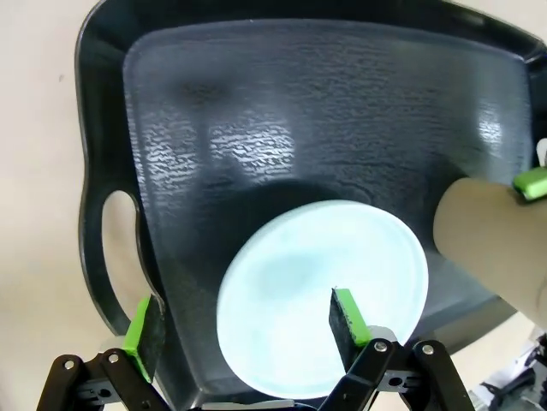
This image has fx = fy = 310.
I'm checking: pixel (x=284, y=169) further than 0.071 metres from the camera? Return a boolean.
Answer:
true
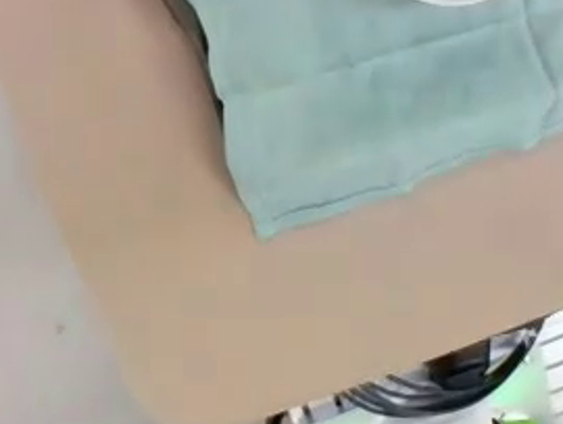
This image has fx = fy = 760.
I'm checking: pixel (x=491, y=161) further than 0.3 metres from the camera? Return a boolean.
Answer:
true
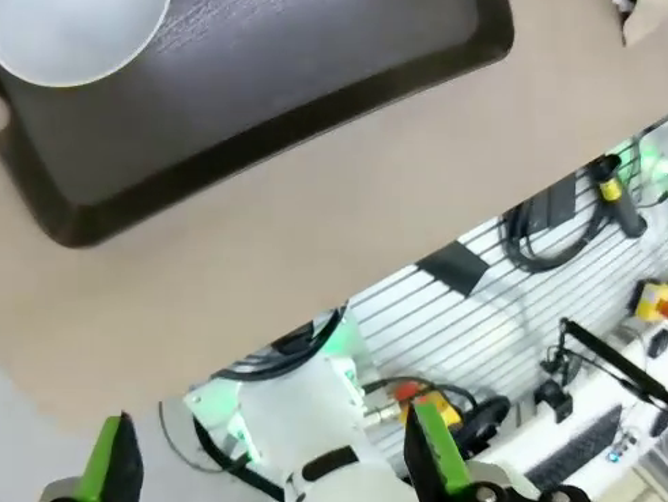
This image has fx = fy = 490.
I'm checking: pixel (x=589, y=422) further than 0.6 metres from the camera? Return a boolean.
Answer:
true
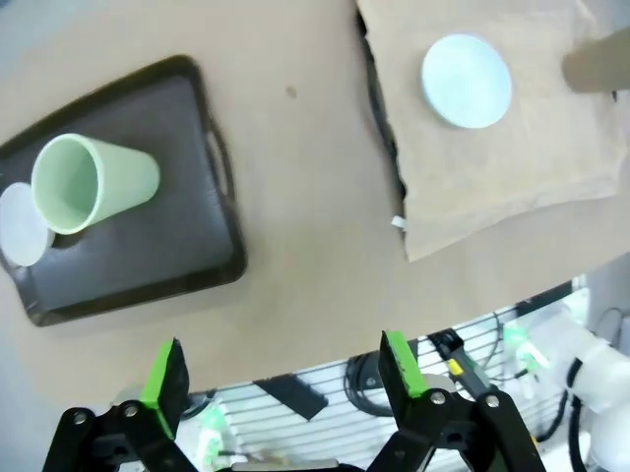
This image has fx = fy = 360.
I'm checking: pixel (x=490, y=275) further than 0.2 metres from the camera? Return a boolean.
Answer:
true
